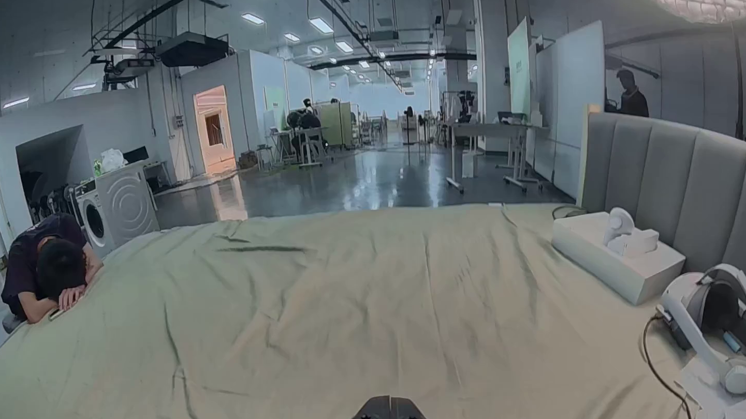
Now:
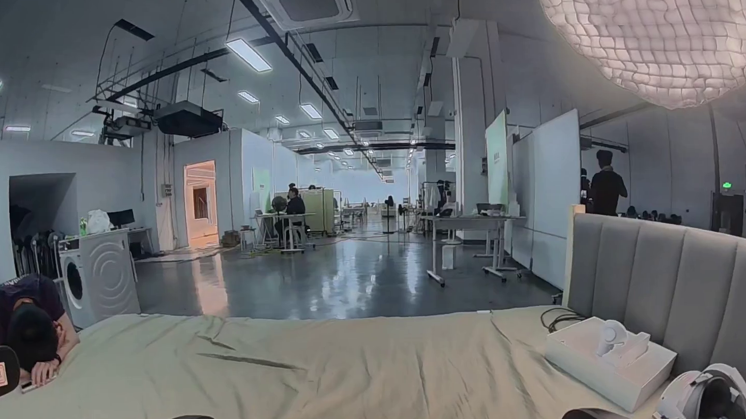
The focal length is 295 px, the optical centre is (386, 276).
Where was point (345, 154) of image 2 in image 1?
[360, 67]
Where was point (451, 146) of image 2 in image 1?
[472, 56]
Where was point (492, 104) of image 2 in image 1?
[514, 13]
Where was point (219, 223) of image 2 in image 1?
[234, 146]
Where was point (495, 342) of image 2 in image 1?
[503, 228]
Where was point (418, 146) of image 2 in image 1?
[437, 56]
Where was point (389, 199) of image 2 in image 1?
[409, 110]
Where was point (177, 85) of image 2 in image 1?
[176, 18]
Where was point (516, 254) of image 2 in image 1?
[538, 166]
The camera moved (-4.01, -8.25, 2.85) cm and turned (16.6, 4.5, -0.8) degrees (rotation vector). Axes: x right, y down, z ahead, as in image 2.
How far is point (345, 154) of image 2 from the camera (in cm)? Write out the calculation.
In image 1: (360, 67)
Lens distortion: too large to triangulate
Depth ≈ 694.8 cm
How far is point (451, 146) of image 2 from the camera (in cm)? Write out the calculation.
In image 1: (472, 56)
Lens distortion: too large to triangulate
Depth ≈ 690.1 cm
